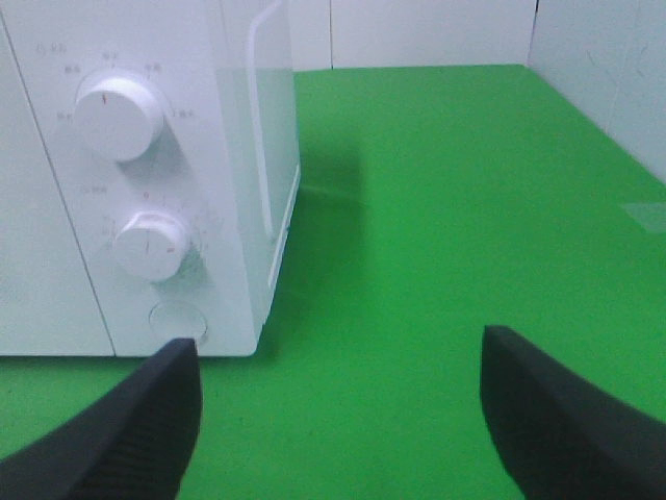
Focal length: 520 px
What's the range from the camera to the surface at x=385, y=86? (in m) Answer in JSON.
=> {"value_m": 0.916}
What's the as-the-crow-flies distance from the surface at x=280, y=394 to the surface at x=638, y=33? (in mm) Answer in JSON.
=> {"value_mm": 591}
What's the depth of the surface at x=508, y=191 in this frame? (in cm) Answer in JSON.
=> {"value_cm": 56.8}
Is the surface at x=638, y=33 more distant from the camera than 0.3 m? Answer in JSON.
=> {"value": true}
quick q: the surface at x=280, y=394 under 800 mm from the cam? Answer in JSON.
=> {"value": true}
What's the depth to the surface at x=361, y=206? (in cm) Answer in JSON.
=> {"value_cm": 54.5}
